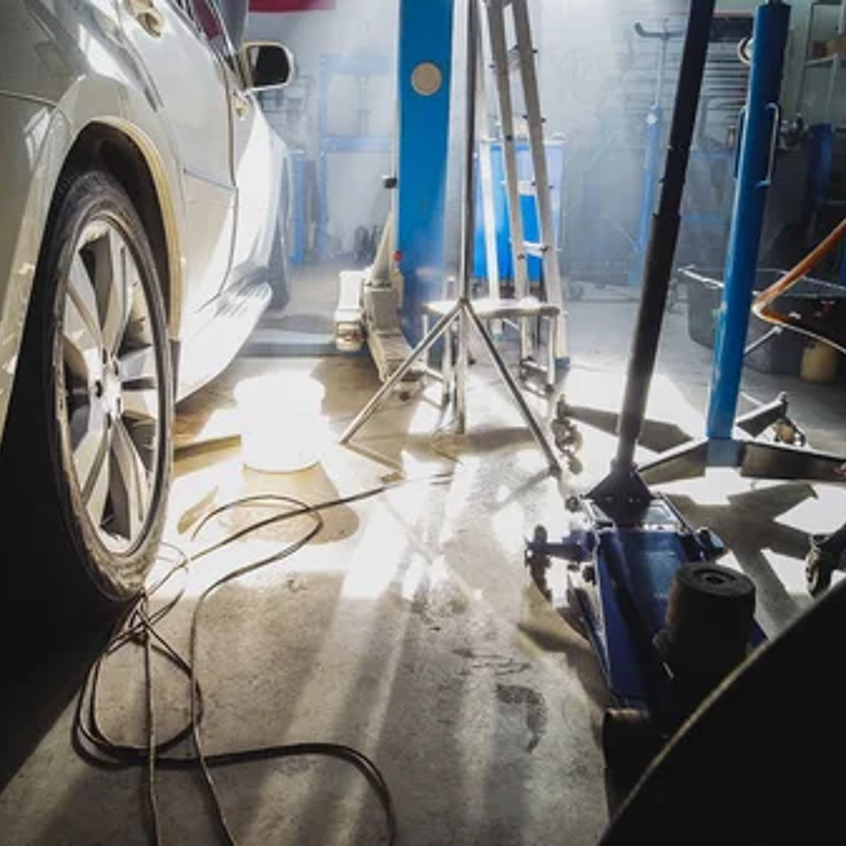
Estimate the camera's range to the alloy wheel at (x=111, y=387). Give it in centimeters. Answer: Looks like 151.3 centimeters.
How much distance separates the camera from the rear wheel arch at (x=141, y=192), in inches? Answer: The camera is 63.0 inches from the rear wheel arch at (x=141, y=192).
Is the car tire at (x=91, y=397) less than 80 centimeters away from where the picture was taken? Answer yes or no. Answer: no
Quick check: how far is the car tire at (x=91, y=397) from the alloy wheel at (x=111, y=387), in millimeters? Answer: My estimate is 77 millimeters.
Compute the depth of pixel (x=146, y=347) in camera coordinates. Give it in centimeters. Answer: About 166.7 centimeters from the camera.
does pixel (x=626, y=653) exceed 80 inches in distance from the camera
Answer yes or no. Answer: no
